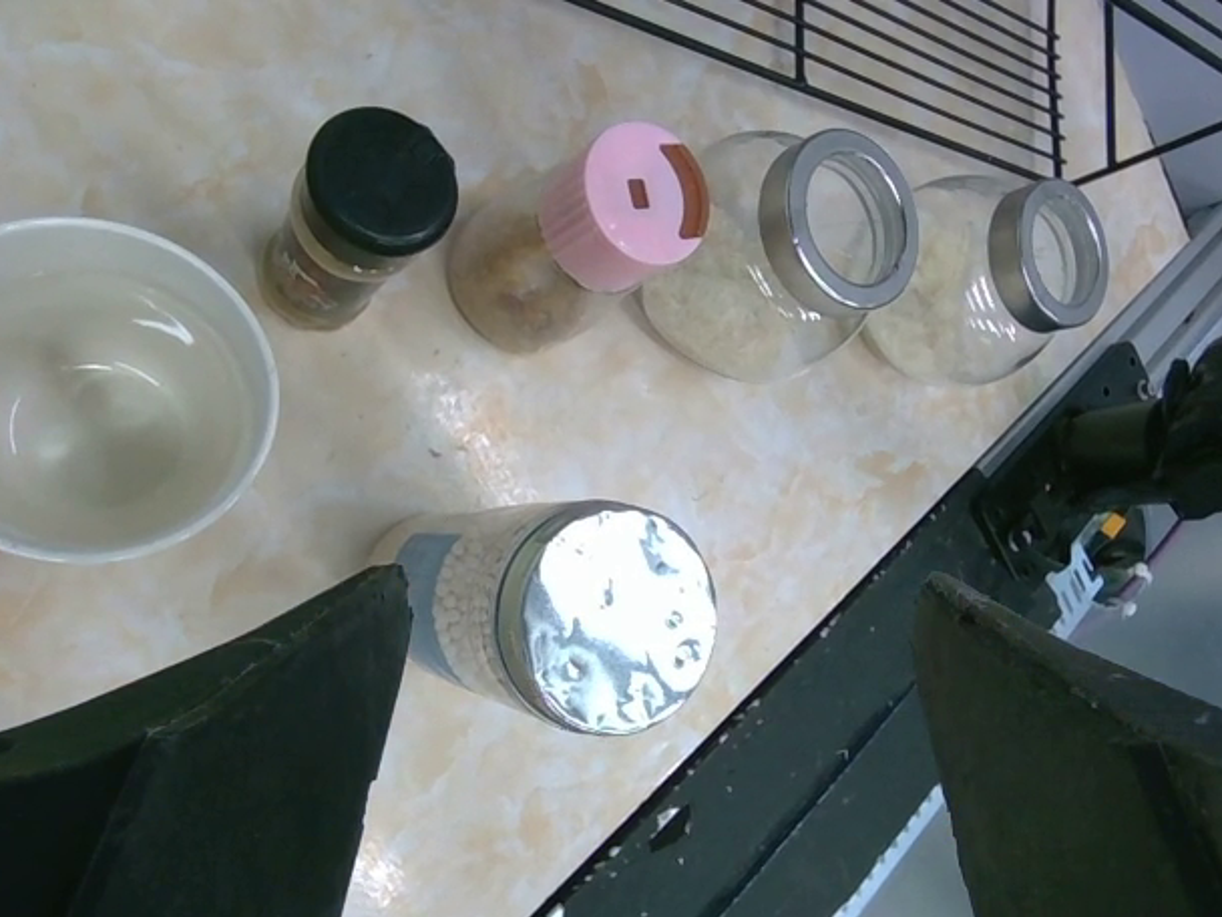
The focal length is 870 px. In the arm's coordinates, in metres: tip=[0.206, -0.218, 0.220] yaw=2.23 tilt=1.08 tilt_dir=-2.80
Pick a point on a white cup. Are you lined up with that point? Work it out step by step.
White cup: at (67, 393)
Spot straight below the gripper: (518, 594)
Offset right in the picture ~ -0.103 m
Offset up in the picture ~ 0.063 m
Picture right, in the arm's axes = (cos(yaw), sin(yaw)) = (cos(2.23), sin(2.23)) = (-0.612, 0.790)
Picture up, in the arm's axes = (-sin(yaw), cos(yaw)) = (-0.790, -0.612)
Move = offset right * picture right + offset up * picture up = -0.103 * (-0.612, 0.790) + 0.063 * (-0.790, -0.612) = (0.013, -0.120) m
Goal = tip + move = (0.206, -0.218) + (0.013, -0.120) = (0.219, -0.338) m
Distance to move = sqrt(0.013**2 + (-0.120)**2) = 0.121 m
Lined up (within 0.02 m)? 0.121 >= 0.02, so no
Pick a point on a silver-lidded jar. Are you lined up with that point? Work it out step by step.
Silver-lidded jar: at (599, 614)
Spot straight below the gripper: (518, 594)
Offset right in the picture ~ 0.020 m
Offset up in the picture ~ -0.005 m
Picture right, in the arm's axes = (cos(yaw), sin(yaw)) = (cos(2.23), sin(2.23)) = (-0.612, 0.790)
Picture up, in the arm's axes = (-sin(yaw), cos(yaw)) = (-0.790, -0.612)
Move = offset right * picture right + offset up * picture up = 0.020 * (-0.612, 0.790) + (-0.005) * (-0.790, -0.612) = (-0.008, 0.019) m
Goal = tip + move = (0.206, -0.218) + (-0.008, 0.019) = (0.198, -0.199) m
Distance to move = sqrt((-0.008)**2 + 0.019**2) = 0.021 m
Lined up (within 0.02 m)? 0.021 >= 0.02, so no
